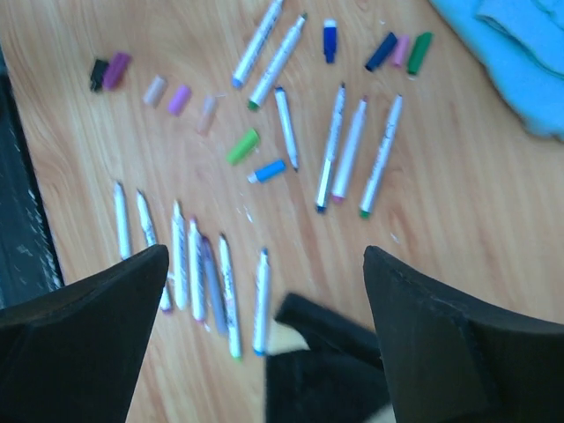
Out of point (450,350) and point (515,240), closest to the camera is point (450,350).
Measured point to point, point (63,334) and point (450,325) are 8.6 cm apart.
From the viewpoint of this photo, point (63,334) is 7.7 cm away.
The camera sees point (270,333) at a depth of 35.6 cm.
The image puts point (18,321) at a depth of 6.7 cm.
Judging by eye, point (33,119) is 36.4 cm from the camera.
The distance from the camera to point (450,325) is 7.4 cm.
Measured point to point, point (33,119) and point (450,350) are 43.7 cm apart.
